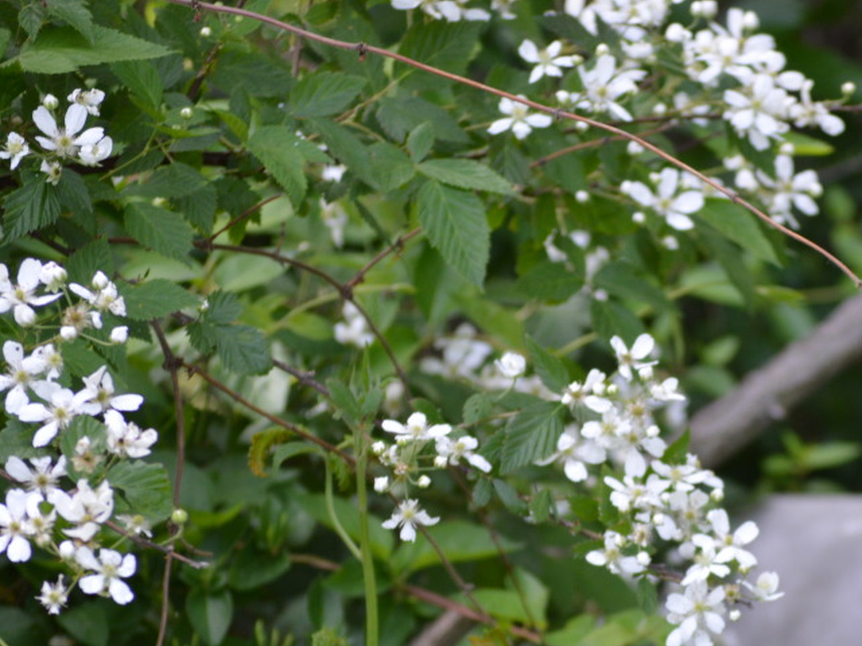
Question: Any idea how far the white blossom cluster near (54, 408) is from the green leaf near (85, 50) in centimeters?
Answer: Roughly 17.9 cm.

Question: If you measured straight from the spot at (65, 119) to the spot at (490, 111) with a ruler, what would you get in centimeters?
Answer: Roughly 22.0 cm.

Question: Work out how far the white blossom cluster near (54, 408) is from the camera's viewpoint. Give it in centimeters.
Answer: Roughly 87.6 cm.

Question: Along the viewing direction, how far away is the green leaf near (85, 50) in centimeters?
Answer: Roughly 92.4 cm.

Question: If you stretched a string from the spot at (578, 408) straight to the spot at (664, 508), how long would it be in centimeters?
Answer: Roughly 7.3 cm.

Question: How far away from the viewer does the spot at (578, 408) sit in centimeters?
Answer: Roughly 99.8 cm.

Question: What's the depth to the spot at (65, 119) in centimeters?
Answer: Roughly 94.1 cm.

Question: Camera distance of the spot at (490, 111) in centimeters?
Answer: Roughly 103.8 cm.

